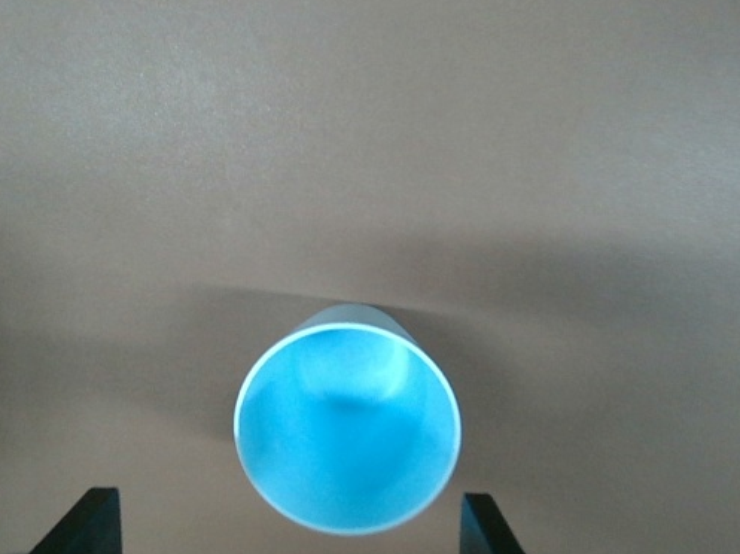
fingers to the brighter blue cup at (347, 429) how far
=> 0.109 metres
